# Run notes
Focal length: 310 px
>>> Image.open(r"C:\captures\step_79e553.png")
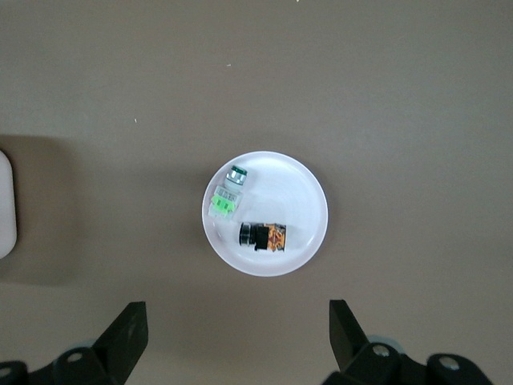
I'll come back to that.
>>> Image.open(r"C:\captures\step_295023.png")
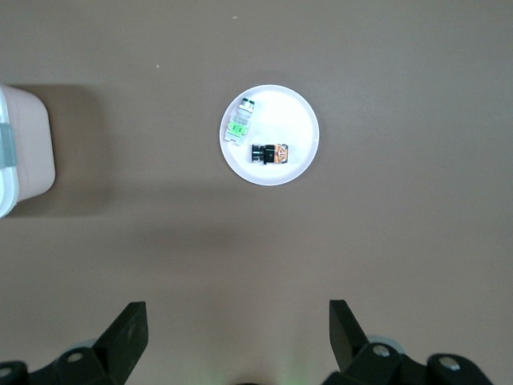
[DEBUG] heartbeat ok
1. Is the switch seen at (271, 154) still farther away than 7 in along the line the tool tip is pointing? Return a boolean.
true
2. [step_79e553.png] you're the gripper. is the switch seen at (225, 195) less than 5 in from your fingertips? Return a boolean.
false
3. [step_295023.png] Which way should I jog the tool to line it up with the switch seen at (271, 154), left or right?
I'm going with right.
